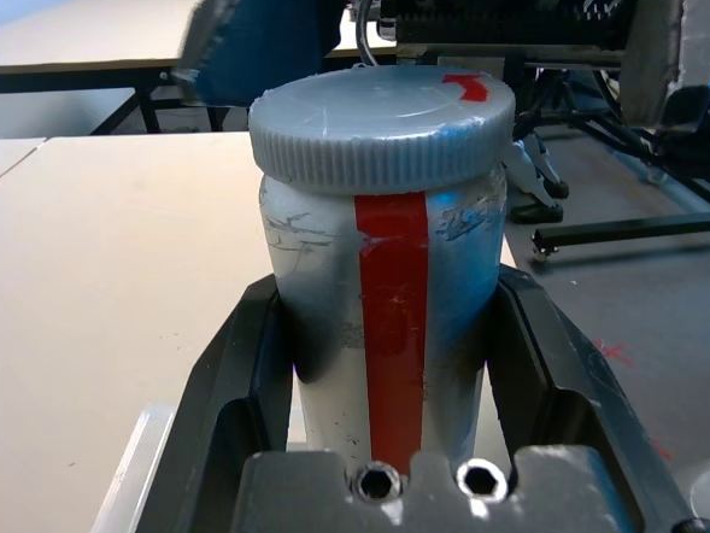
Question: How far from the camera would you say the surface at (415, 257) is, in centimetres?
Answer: 8.4 centimetres.

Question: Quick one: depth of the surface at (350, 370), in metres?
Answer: 0.098 metres.

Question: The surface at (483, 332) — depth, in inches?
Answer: 4.1 inches.

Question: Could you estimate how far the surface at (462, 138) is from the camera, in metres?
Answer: 0.074 metres.

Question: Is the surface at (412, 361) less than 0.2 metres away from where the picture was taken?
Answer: Yes.

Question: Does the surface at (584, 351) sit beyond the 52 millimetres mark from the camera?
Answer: Yes.

